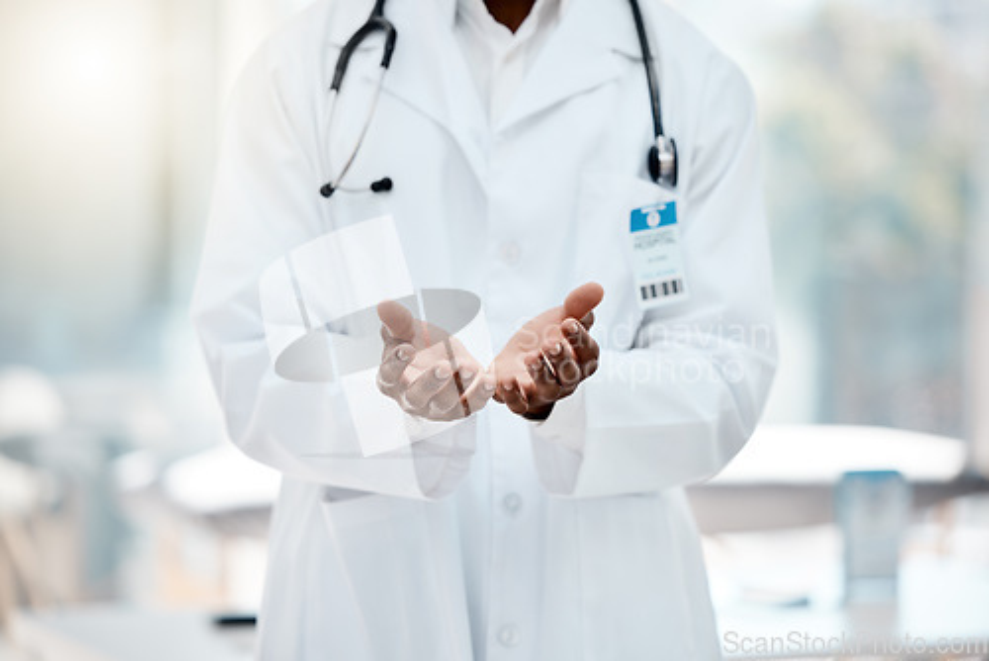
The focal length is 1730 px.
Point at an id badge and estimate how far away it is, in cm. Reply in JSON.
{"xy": [657, 256], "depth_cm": 150.1}
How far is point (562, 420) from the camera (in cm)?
145.5
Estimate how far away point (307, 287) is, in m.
1.46
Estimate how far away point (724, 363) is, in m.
1.52
